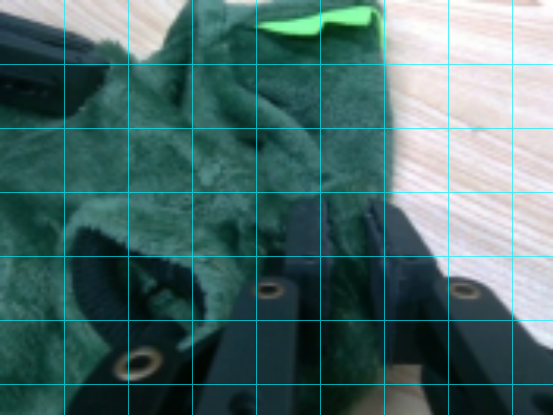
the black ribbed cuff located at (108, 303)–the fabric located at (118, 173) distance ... 4 cm
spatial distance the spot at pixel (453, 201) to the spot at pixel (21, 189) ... 12 cm
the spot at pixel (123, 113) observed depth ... 12 cm
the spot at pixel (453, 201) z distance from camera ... 11 cm
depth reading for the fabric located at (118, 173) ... 10 cm
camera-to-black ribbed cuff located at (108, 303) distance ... 8 cm
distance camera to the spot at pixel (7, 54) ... 13 cm
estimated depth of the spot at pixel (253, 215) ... 9 cm
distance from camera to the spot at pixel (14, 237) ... 9 cm
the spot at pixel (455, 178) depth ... 11 cm
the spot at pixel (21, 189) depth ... 10 cm
